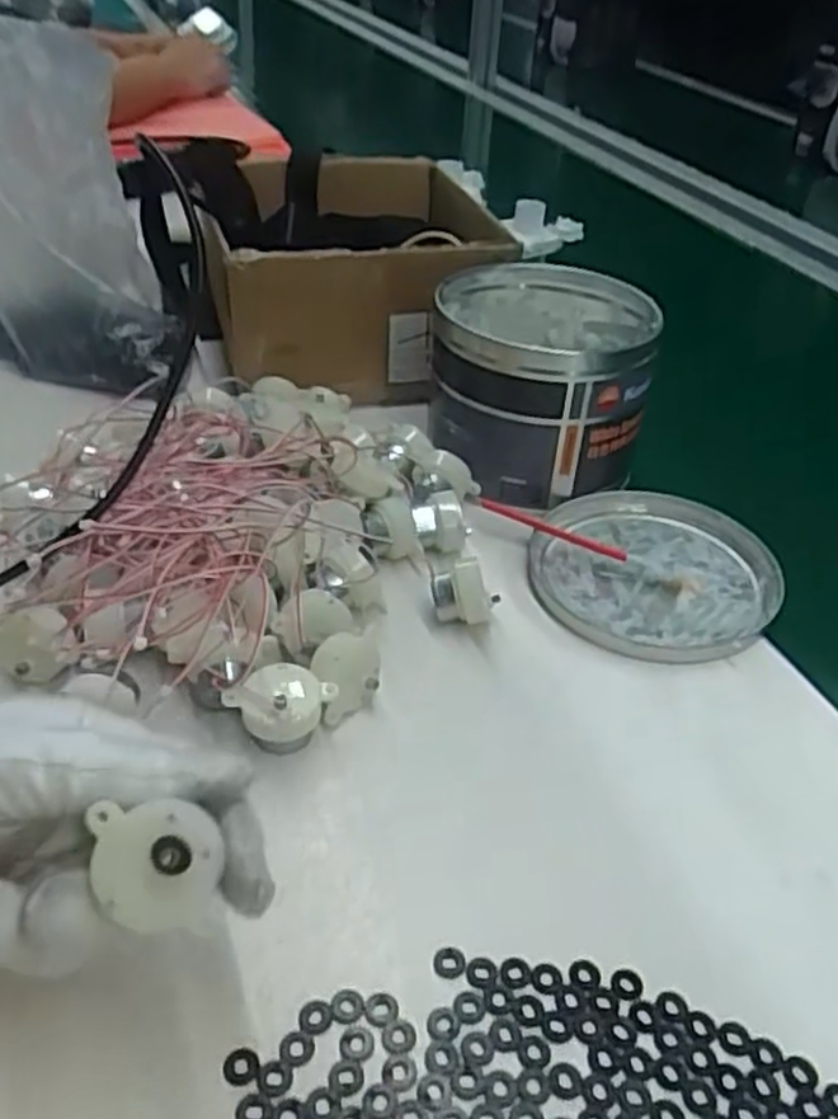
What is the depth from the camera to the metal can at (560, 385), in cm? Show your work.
Edges: (544, 262), (544, 509)
Actual size across the view ≈ 15.0 cm
Size in pixels = 509 − 262 = 247 px
Focal length ≈ 890 px
Distance = focal length × actual size / size in pixels = 890 × 15.0 / 247 = 54.0 cm
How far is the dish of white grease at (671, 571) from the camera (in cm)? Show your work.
Edges: (528, 544), (782, 607)
Actual size across the view ≈ 14.1 cm
Size in pixels = √((782 − 528)² + (607 − 544)²) = 262 px
Distance = focal length × actual size / size in pixels = 890 × 14.1 / 262 = 47.9 cm
